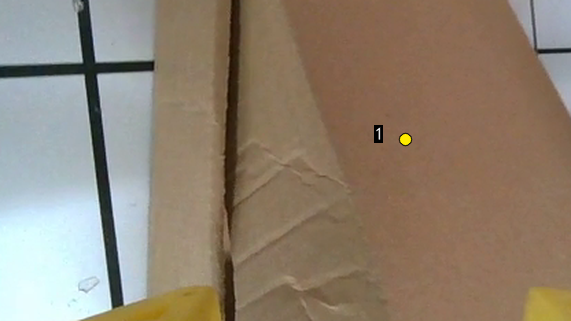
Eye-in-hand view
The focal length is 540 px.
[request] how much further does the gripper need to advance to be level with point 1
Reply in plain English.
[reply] 6.9 cm or so.
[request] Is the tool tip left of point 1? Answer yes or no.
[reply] Yes.
